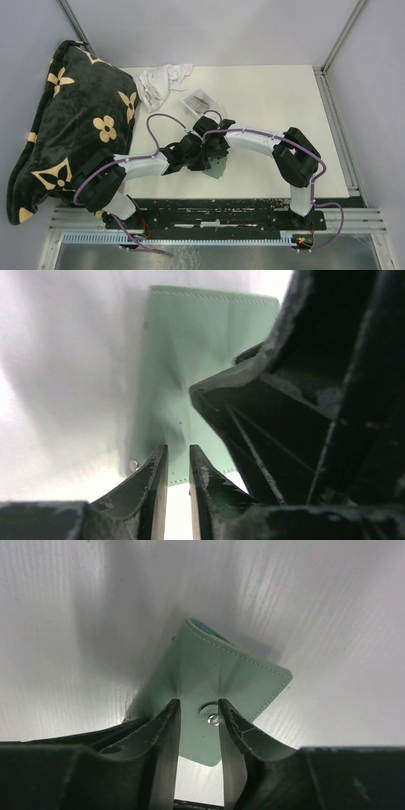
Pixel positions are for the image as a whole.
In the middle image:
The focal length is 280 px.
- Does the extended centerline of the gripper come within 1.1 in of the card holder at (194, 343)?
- No.
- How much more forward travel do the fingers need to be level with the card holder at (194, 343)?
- 4.1 cm.
